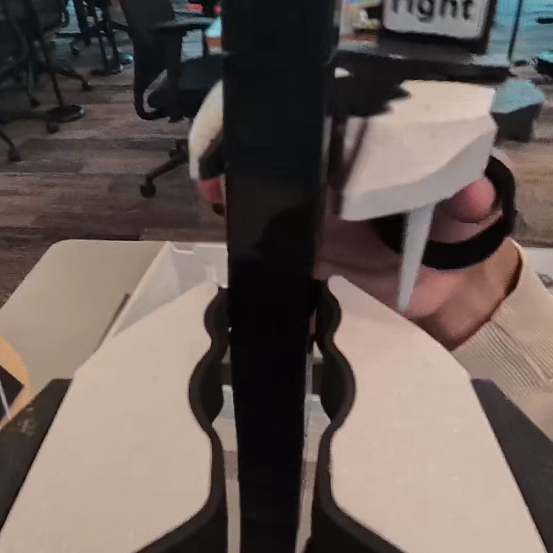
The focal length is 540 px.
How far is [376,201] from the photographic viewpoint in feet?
0.38

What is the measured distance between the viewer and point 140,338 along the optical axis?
0.337 ft

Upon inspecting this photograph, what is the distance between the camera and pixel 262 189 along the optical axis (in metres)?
0.11

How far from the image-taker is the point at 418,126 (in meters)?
0.12

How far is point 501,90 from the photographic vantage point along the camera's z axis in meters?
0.17

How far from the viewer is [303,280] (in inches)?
4.57

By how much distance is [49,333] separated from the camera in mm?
655
